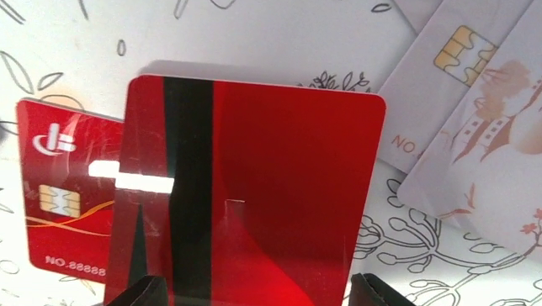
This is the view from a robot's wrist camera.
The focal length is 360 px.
Query: Please tell me the depth of the table at pixel <252, 19> as seen from the camera. Give it in centimetres. Round it.
Result: 7 cm
Query: So how far away from us is the striped card at pixel <267, 171> in this picture (centimetres)? Round it.
Result: 9 cm
Query: How much distance separates the camera from the chip card at pixel <61, 205> (centimetres)? Round it.
Result: 10 cm
Query: What is the distance between the camera and pixel <454, 12> (centimetres)? Round it.
Result: 7 cm
Query: What is the direct line distance between the chip card at pixel <61, 205> and the table at pixel <252, 19> (centimetres)? Round it.
Result: 7 cm
Query: Camera-to-pixel <69, 75> range (centimetres)? Round it.
Result: 8 cm
